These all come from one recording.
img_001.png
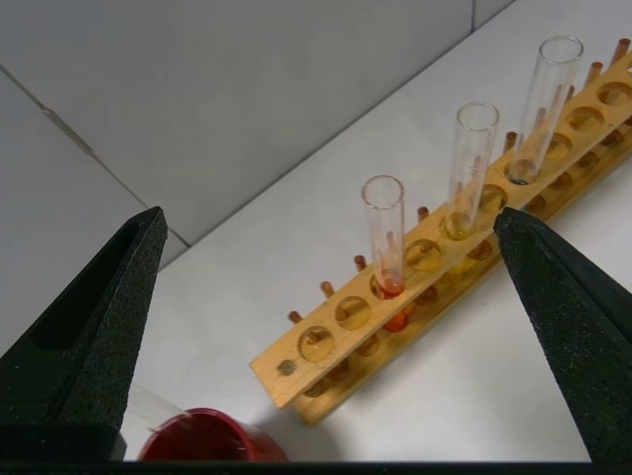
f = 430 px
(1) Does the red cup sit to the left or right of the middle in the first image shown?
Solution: left
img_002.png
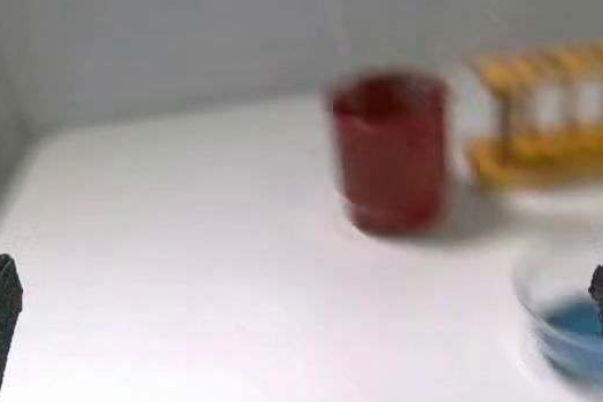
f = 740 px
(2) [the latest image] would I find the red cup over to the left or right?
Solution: right
